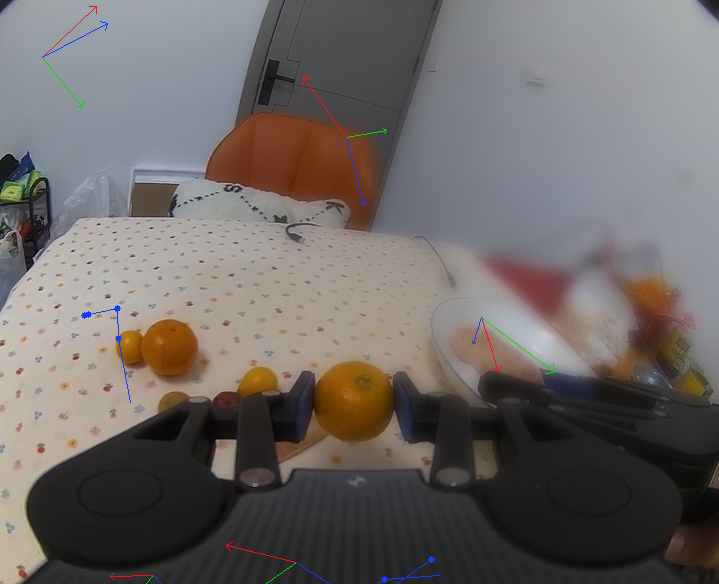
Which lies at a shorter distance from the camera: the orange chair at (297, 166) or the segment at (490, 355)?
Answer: The segment.
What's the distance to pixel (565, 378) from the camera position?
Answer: ~17.9 cm.
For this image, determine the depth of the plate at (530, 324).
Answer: ~38.0 cm.
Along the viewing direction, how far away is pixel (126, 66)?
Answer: ~98.2 cm.
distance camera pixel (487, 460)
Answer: ~22.8 cm.
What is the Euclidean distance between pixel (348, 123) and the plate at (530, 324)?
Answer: ~158.5 cm.
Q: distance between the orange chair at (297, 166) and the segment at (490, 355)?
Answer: ~86.3 cm.
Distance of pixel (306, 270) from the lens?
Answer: ~41.3 cm.
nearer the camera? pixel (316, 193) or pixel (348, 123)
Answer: Pixel (316, 193).
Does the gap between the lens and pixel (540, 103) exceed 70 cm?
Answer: Yes.
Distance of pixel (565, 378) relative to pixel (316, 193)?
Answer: ~85.4 cm.
